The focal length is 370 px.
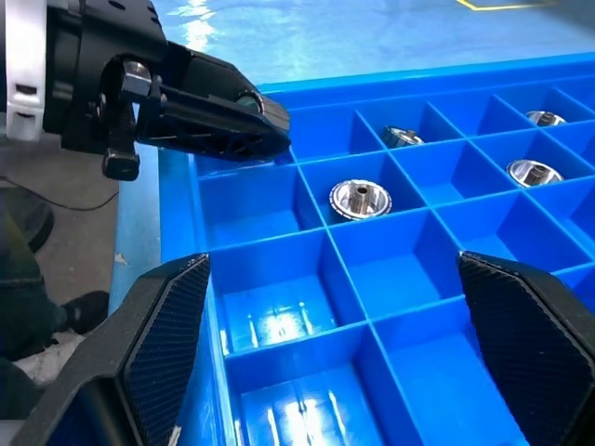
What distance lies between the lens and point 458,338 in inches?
6.85

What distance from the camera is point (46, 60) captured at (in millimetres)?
119

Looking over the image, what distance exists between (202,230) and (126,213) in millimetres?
104

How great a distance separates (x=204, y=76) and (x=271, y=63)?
255 mm

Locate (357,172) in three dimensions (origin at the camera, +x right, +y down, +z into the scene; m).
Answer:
(0.038, -0.031, 0.220)

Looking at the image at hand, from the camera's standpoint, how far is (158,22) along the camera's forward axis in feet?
0.46

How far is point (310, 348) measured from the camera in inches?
5.69

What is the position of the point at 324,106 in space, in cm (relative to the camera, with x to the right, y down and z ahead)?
(2.0, -7.5, 23.2)

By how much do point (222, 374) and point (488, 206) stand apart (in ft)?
0.54

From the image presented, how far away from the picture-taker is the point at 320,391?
15.7 centimetres

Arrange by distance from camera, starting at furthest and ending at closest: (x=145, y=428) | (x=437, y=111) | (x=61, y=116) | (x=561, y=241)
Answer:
(x=437, y=111) → (x=561, y=241) → (x=61, y=116) → (x=145, y=428)

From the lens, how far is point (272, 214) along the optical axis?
0.733 ft

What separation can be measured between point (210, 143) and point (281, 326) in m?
0.09

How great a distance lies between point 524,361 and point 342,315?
0.10m

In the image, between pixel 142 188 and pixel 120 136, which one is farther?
pixel 142 188

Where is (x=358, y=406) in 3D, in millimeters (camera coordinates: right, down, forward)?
(27, 76, 153)

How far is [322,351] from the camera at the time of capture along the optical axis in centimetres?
14.9

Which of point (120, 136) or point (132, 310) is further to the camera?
point (120, 136)

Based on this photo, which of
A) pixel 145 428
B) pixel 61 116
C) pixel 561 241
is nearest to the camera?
pixel 145 428

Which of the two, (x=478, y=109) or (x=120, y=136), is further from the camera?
(x=478, y=109)

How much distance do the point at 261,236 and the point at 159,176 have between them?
0.07 m

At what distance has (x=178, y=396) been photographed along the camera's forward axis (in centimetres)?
7.7

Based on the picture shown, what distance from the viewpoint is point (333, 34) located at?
46.1cm
